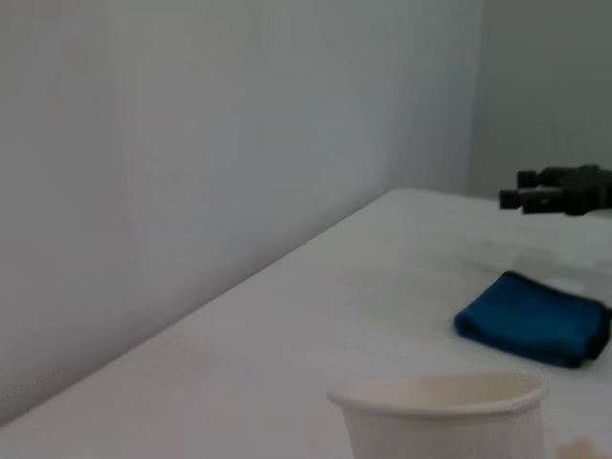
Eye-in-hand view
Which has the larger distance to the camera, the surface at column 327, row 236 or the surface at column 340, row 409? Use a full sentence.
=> Of the surface at column 327, row 236 and the surface at column 340, row 409, the one sitting further away is the surface at column 327, row 236.
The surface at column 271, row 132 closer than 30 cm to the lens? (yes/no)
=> No.
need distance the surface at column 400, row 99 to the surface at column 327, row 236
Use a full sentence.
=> The vector from the surface at column 400, row 99 to the surface at column 327, row 236 has a length of 26.6 cm.
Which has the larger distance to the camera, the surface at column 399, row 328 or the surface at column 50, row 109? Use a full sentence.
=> Looking at the surface at column 399, row 328 and the surface at column 50, row 109, the one further back is the surface at column 399, row 328.
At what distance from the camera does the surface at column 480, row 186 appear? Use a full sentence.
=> From where the picture was taken, the surface at column 480, row 186 is about 117.3 cm away.
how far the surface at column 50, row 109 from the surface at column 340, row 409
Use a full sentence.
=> Between the surface at column 50, row 109 and the surface at column 340, row 409, the distance is 29.4 cm.
